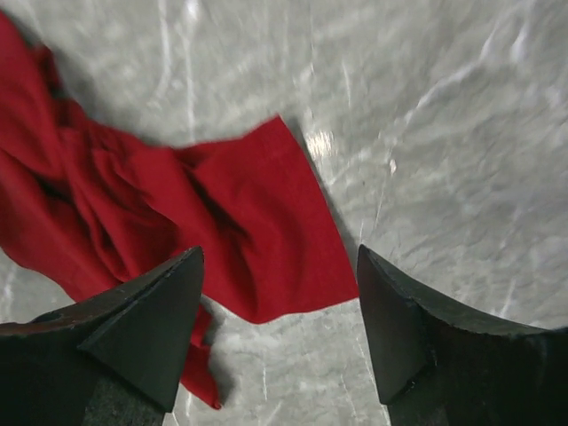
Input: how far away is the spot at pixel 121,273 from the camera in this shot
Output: I'd say 0.273 m.
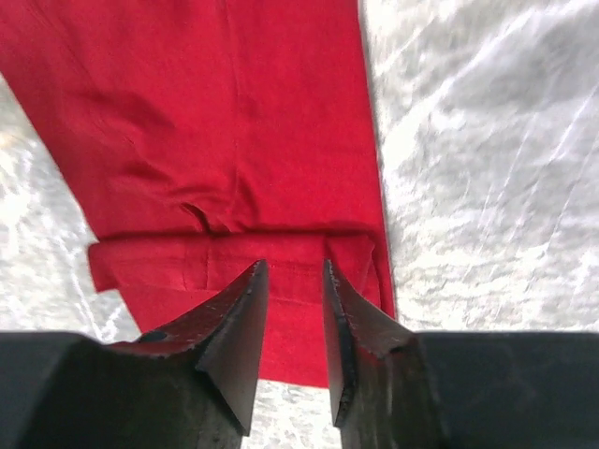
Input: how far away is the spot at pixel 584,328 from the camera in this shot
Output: I'd say 0.230 m.
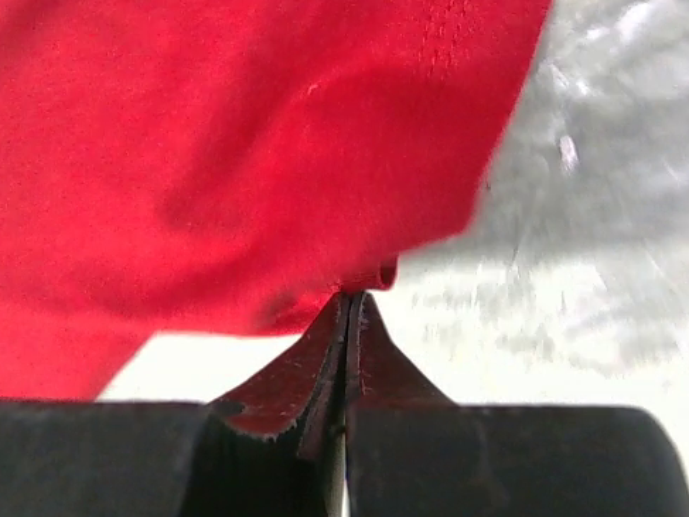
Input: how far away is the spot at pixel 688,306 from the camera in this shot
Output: I'd say 0.150 m.
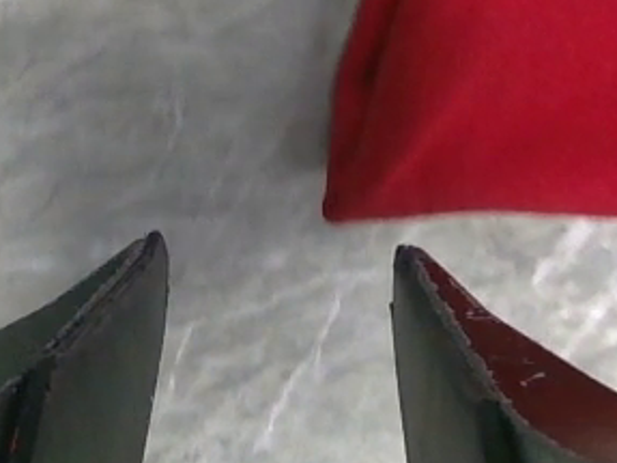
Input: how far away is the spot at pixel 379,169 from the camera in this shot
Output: I'd say 0.162 m.
